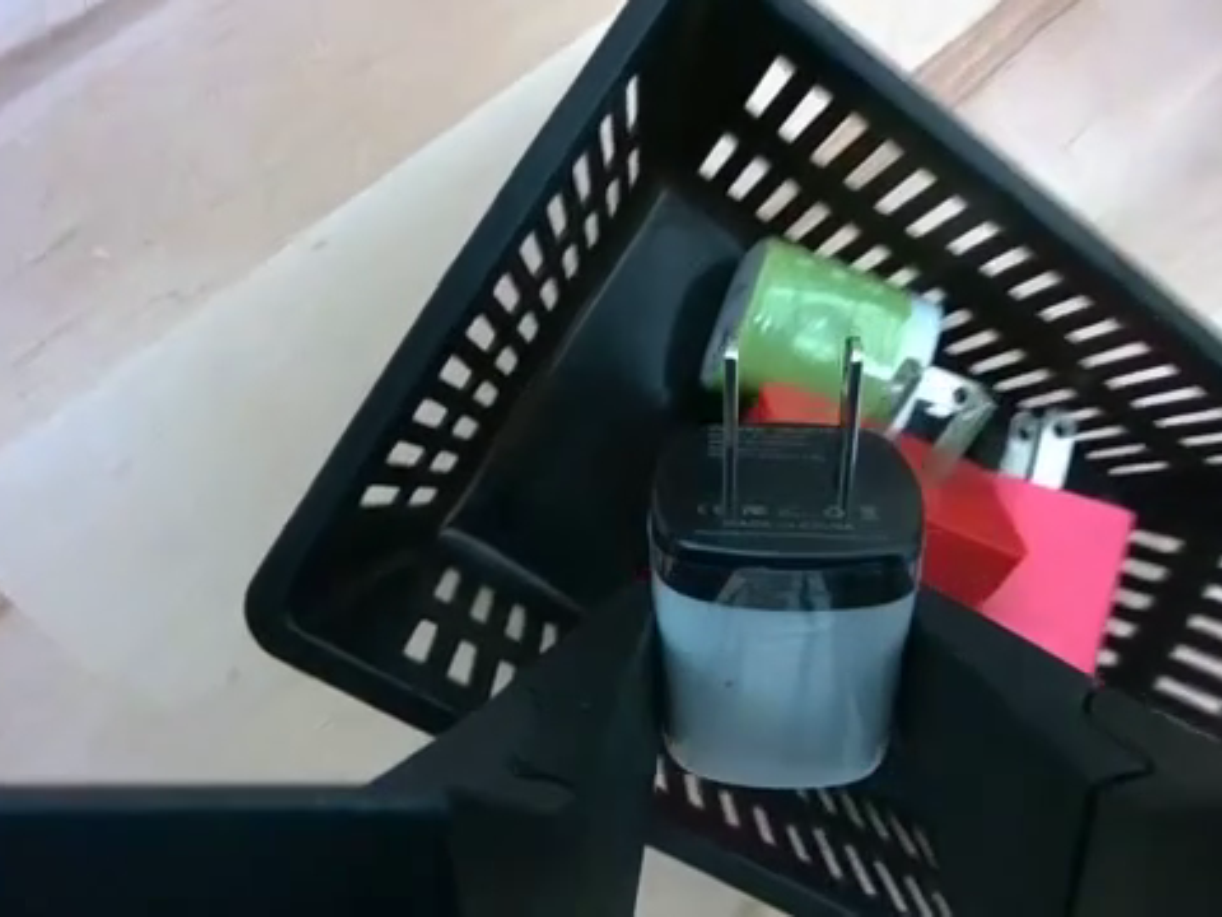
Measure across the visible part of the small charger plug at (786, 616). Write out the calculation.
True span ≈ 4.1 cm
Edges: (786, 426), (786, 785)
Span in the image = 785 − 426 = 359 px
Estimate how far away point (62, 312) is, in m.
0.14
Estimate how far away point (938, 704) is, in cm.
8.6
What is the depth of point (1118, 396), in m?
0.15
